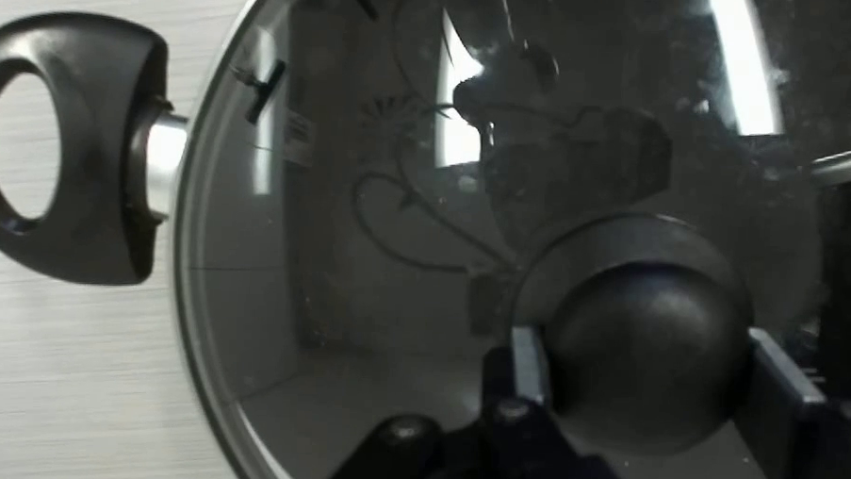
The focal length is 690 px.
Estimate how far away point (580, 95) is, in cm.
18.2
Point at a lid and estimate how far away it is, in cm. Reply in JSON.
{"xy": [782, 118], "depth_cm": 18.2}
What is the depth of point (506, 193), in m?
0.189
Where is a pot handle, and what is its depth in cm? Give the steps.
Pixel: (95, 55)
Edge pixels: (38, 272), (64, 14)
Size in the image = √((64 − 38)² + (272 − 14)²) = 259 px
Real size ≈ 7.9 cm
Distance from the camera = focal length × real size ÷ size in the image = 690 × 7.9 ÷ 259 = 21.0 cm
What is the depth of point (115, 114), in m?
0.212
